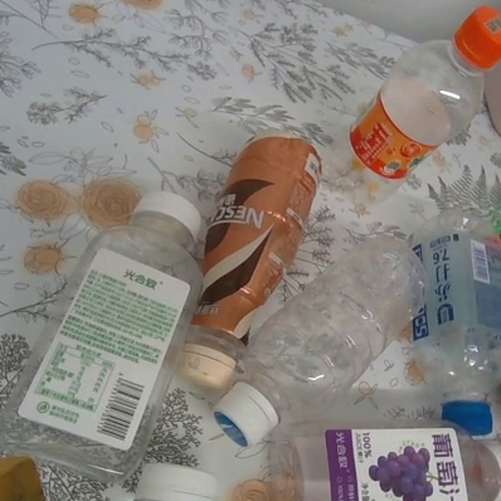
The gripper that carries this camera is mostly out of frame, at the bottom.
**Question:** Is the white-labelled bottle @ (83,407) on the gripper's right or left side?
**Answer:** left

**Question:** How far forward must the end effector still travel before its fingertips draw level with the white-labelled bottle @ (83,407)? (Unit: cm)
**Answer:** 11.4 cm

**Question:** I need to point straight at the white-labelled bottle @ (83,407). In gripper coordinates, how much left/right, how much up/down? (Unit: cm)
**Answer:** left: 9.3 cm, then down: 7.3 cm

